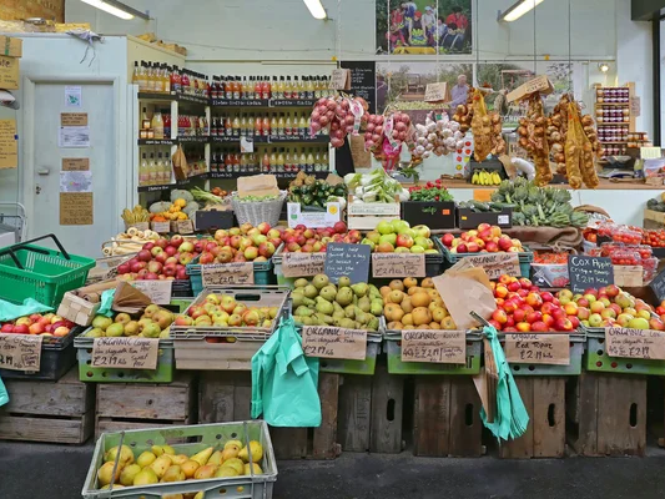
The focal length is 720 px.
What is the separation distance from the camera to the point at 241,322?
3.78 meters

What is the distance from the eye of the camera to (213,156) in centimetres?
972

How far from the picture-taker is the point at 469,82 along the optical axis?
10.7 meters

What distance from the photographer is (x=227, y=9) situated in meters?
10.7

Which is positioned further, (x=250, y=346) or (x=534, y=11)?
(x=534, y=11)

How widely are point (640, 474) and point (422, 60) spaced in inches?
324

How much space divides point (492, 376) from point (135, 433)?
1.68 m

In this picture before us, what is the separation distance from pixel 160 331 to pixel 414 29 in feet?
26.9

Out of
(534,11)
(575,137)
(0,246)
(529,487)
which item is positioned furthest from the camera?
(534,11)

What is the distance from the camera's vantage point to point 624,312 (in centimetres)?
394

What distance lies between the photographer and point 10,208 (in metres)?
7.63

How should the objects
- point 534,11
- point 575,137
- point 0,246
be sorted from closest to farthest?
1. point 575,137
2. point 0,246
3. point 534,11

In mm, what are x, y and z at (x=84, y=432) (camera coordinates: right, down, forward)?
(-1334, 982, 3844)

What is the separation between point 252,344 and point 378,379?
70cm

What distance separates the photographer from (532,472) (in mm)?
3565

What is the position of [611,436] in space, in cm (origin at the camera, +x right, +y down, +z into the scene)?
(146, 97, 374)

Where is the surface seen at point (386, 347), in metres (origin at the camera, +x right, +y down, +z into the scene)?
(0.28, 0.51, 3.70)

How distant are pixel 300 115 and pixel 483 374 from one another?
21.8 ft

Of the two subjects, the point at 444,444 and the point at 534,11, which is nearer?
the point at 444,444

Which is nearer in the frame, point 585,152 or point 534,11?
point 585,152

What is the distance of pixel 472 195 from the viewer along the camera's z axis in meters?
7.59

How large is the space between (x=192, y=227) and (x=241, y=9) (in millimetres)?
4735

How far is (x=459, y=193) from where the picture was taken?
24.8ft
